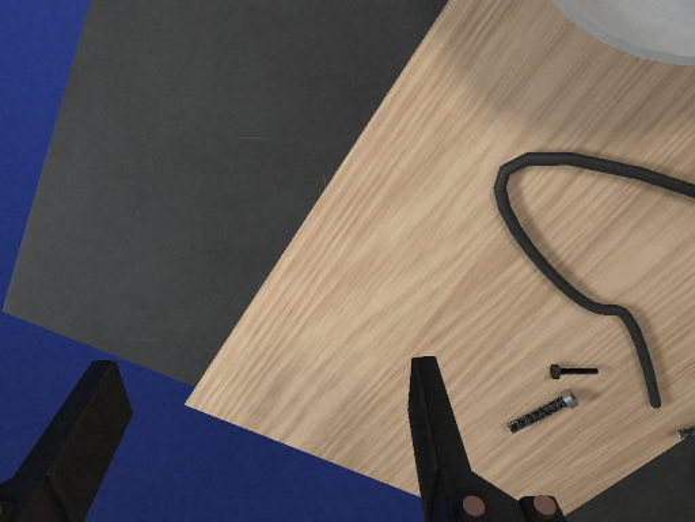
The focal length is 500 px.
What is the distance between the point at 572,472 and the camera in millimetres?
382

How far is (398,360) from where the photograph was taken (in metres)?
0.320

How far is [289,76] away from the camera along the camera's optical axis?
0.743 ft

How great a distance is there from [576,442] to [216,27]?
13.97 inches

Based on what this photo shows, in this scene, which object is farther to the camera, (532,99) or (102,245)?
(102,245)

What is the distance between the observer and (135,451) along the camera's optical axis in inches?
64.77

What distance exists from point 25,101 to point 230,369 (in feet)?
3.265

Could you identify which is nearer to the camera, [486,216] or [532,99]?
[532,99]

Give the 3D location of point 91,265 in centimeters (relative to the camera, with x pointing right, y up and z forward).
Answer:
(-14.6, -0.3, 28.4)

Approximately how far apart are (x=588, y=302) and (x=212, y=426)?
4.886ft

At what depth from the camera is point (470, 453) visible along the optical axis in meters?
0.371

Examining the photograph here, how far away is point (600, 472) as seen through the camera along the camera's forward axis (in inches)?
15.03

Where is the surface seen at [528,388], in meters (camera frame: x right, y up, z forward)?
(0.121, -0.085, 0.333)

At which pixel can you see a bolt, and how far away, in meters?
(569,371), 0.316 meters

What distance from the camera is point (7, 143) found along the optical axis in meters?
1.073

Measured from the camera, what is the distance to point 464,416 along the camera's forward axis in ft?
1.144

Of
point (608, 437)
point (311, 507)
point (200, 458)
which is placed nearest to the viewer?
point (608, 437)

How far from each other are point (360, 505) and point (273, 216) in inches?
70.23
